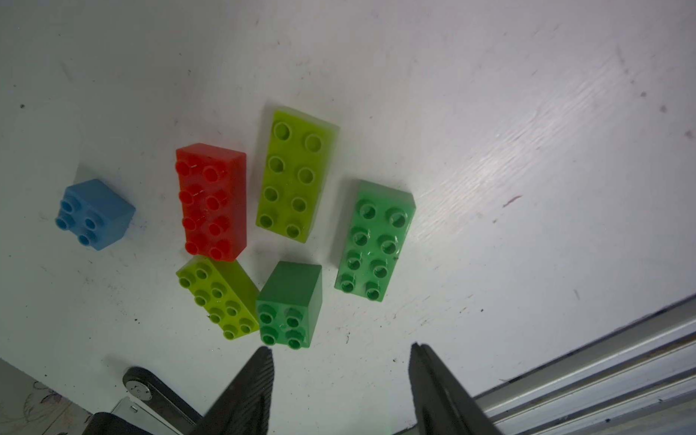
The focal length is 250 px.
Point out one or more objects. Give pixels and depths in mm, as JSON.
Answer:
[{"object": "blue square brick", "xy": [94, 214], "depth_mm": 162}, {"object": "aluminium frame rail", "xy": [612, 365], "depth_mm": 177}, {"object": "dark green square brick", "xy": [288, 306], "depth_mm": 148}]

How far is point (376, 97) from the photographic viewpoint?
0.431 feet

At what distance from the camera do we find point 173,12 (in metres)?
0.13

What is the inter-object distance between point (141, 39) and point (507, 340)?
0.945 ft

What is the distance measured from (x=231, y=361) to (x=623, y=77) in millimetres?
319

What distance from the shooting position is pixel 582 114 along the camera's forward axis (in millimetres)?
123

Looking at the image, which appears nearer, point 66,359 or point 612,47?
point 612,47

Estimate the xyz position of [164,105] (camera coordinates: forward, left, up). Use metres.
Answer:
(0.148, 0.109, 0.062)

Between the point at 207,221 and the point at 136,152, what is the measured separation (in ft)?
0.22

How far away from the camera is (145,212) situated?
0.18 m

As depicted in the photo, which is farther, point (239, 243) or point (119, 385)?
point (119, 385)

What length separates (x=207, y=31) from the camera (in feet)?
0.42

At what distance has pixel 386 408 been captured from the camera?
0.756ft

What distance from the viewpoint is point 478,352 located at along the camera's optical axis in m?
0.19

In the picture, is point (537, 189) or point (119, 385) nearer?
point (537, 189)

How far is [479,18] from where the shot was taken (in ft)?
0.37

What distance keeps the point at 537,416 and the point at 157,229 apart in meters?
0.33

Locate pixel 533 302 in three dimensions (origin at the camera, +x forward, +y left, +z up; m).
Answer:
(0.167, -0.122, -0.052)
